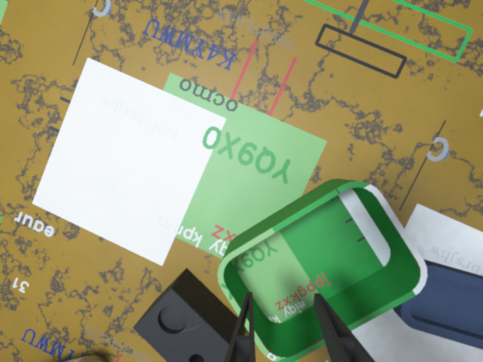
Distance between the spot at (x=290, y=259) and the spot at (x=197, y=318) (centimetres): 8.2
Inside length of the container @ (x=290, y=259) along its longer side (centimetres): 11.3
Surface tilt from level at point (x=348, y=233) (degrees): 0
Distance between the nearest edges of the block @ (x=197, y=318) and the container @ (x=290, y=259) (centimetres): 1.6
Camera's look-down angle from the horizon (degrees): 85
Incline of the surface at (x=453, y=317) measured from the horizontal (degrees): 0
